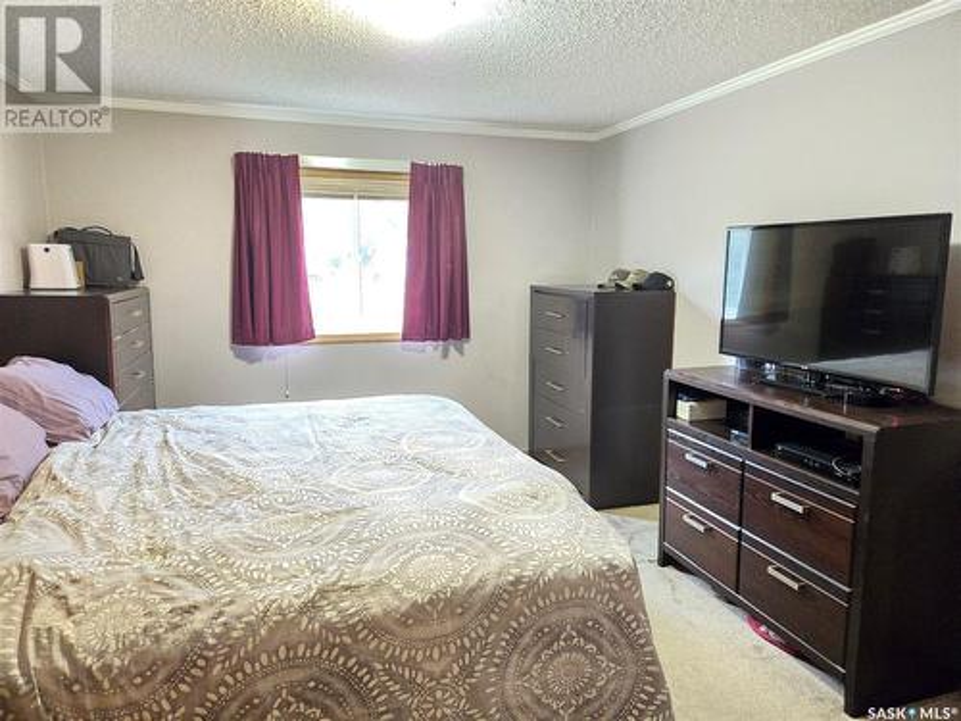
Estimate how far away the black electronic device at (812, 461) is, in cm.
215.6
